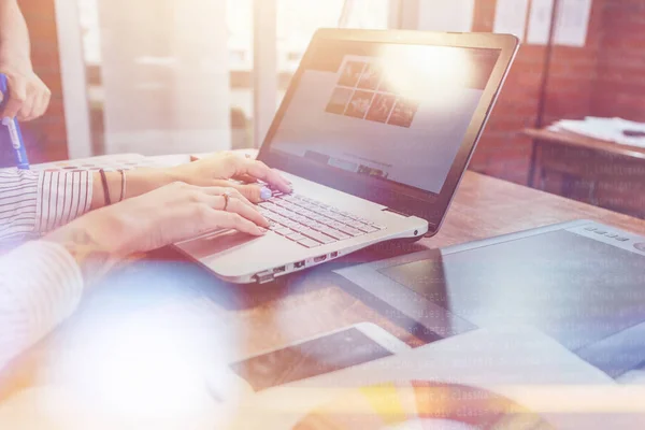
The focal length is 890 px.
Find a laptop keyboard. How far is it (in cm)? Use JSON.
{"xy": [312, 220], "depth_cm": 94.5}
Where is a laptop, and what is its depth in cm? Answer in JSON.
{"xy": [367, 145], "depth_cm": 106.4}
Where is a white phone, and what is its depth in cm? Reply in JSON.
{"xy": [318, 355], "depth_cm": 75.0}
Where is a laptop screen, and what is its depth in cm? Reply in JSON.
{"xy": [386, 110], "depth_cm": 105.7}
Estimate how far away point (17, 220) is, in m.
0.921
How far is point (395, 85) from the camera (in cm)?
106.1
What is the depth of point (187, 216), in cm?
87.3
